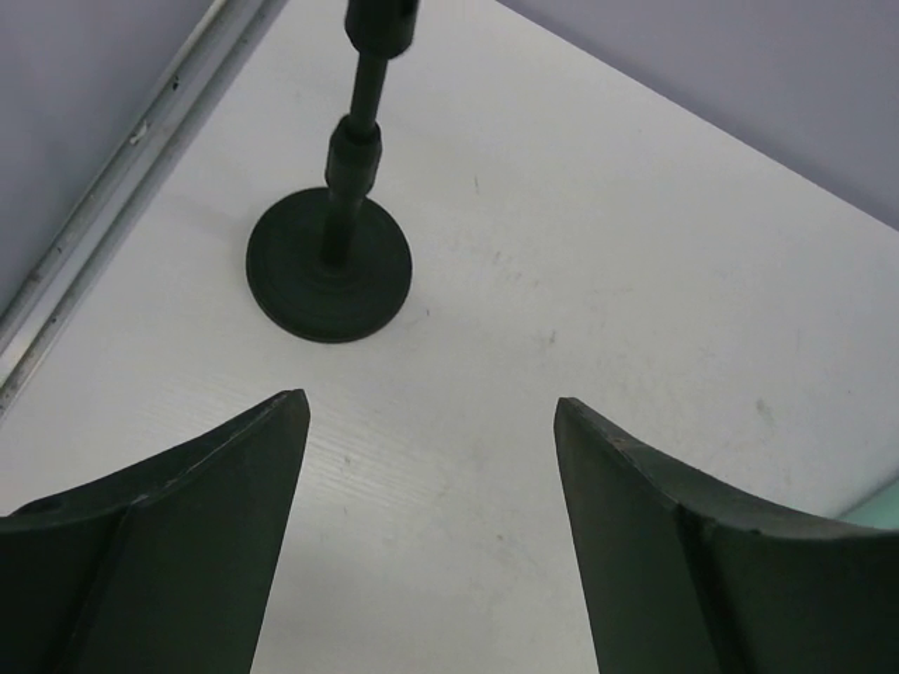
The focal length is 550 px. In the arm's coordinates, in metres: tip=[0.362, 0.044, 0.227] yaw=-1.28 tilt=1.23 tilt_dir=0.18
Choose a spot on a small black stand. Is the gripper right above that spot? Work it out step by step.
Small black stand: at (329, 259)
Spot straight below the gripper: (340, 476)
Error right in the picture ≈ -0.020 m
Error up in the picture ≈ 0.133 m
Picture right, in the arm's axes = (cos(yaw), sin(yaw)) = (cos(-1.28), sin(-1.28)) = (0.287, -0.958)
Picture up, in the arm's axes = (-sin(yaw), cos(yaw)) = (0.958, 0.287)
Move = error right × picture right + error up × picture up = -0.020 × (0.287, -0.958) + 0.133 × (0.958, 0.287) = (0.122, 0.057) m
New position = tip + move = (0.362, 0.044) + (0.122, 0.057) = (0.484, 0.101) m
Distance to move = √(0.122² + 0.057²) = 0.135 m
Lined up (within 0.02 m)? 0.135 ≥ 0.02, so no
